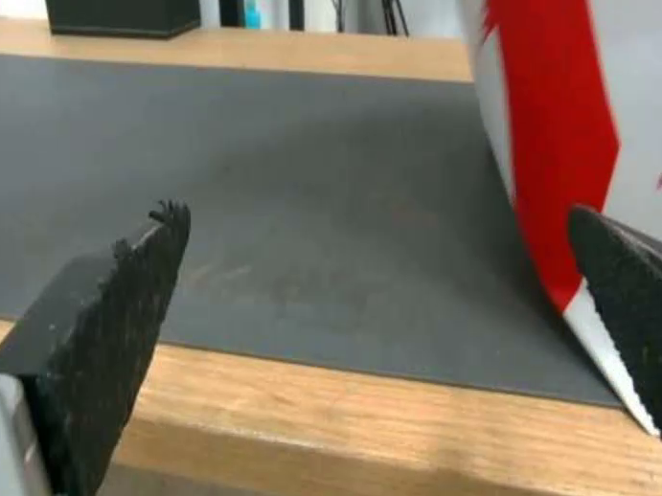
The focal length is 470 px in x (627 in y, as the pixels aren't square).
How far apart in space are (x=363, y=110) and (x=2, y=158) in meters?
0.31

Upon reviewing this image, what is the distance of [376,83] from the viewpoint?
0.53 metres

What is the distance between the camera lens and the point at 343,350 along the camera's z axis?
220 millimetres

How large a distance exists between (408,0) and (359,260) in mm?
2838

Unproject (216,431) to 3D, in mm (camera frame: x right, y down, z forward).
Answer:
(-49, 58, 202)

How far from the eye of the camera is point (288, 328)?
0.23 meters

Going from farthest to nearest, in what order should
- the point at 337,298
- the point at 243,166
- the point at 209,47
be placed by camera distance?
the point at 209,47, the point at 243,166, the point at 337,298

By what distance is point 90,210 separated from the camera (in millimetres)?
310

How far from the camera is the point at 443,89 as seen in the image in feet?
1.68

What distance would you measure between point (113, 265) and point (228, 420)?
117 millimetres

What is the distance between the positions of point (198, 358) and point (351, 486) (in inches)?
3.19

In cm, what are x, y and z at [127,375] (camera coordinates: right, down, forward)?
(-4.2, 2.0, 9.9)

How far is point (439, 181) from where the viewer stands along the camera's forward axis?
343 millimetres

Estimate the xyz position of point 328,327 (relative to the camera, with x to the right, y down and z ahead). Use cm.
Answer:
(-0.1, 2.9, 23.0)

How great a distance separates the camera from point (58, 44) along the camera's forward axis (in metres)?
0.68

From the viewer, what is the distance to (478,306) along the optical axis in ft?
0.79

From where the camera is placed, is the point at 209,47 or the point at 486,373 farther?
the point at 209,47

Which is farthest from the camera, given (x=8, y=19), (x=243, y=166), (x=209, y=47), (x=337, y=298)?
(x=8, y=19)

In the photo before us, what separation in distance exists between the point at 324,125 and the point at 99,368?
35.2 cm

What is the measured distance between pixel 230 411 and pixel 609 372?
0.16 meters

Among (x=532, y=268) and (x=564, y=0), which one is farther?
(x=532, y=268)

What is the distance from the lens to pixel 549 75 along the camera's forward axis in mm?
188
